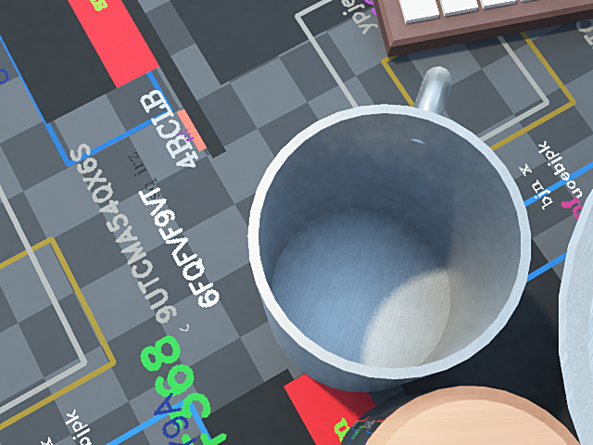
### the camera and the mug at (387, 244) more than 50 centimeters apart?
No.

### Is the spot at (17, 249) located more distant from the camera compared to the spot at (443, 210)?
Yes.

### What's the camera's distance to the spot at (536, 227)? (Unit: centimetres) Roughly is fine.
33

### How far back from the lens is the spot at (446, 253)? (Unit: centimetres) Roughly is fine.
31

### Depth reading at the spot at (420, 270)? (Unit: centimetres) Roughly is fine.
32

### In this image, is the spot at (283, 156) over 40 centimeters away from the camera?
No.

